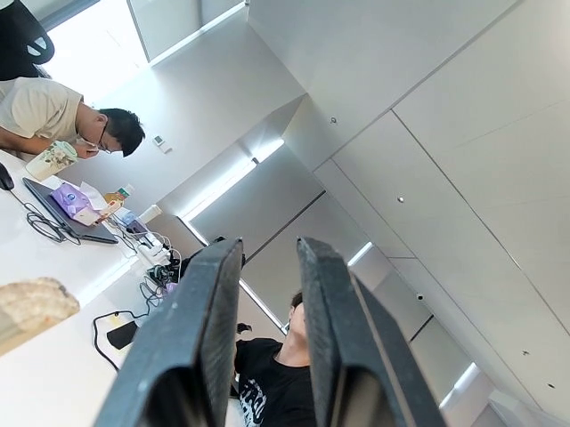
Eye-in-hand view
[request] Can you tell if the surface at (x=562, y=135) is more than 0.7 m away from the camera? (yes/no)
[reply] yes
[request] Ranking the surface at (x=164, y=278) and the surface at (x=37, y=318) by distance from the camera, which comes out farther?
[reply] That's the surface at (x=164, y=278).
[request] please estimate depth for the surface at (x=421, y=88)
[reply] It's 1.77 m away.
[request] If I'm looking through this camera, how far away is the surface at (x=478, y=74)?
[reply] Somewhere near 1.50 m.
[request] camera to the surface at (x=534, y=42) distance pls
[reply] Looks like 1.25 m.
[request] what is distance of the surface at (x=362, y=311) to the camera
[reply] Close to 0.06 m.
[request] Estimate how far the surface at (x=562, y=135) lies from the surface at (x=362, y=311) in the physical scene.
[reply] Looks like 2.05 m.
